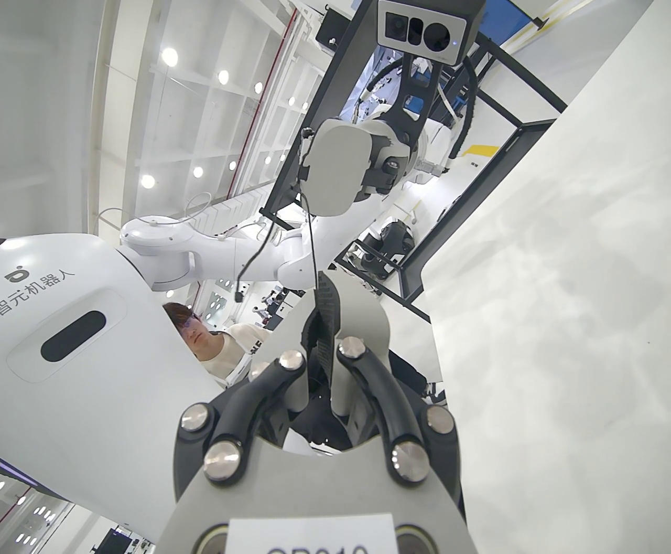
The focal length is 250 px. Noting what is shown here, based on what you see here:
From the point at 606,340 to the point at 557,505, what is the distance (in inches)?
4.88

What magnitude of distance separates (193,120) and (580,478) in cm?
437.8

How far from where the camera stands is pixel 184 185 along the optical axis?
3.982 metres

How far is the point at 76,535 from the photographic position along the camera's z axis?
2364 millimetres

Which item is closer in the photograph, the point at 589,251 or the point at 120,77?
the point at 589,251

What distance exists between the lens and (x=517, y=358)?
24.8 cm

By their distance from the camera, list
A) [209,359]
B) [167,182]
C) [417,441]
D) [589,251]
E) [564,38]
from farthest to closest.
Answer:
[167,182]
[564,38]
[209,359]
[589,251]
[417,441]

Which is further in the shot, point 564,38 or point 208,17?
point 208,17

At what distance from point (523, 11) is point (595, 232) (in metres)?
2.953

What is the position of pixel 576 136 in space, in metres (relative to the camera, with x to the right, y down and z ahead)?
(0.350, -0.194, 0.330)

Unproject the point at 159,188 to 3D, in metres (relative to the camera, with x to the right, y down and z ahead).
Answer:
(-2.390, -1.222, 3.584)

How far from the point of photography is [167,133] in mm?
3159

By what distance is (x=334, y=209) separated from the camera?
0.616 ft

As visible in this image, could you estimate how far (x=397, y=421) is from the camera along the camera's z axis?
0.063 metres

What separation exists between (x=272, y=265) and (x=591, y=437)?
0.463 meters

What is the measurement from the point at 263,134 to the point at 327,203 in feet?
15.888

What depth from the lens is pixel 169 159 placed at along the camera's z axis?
11.251ft

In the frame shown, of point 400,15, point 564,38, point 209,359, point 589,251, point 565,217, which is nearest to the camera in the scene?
point 400,15

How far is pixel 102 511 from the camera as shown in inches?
10.21

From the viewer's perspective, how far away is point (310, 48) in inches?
143.36

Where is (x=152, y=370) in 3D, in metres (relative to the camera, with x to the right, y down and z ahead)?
(-0.218, 0.120, 0.317)

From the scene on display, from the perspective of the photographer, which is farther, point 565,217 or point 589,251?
point 565,217

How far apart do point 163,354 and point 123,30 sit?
10.962 ft
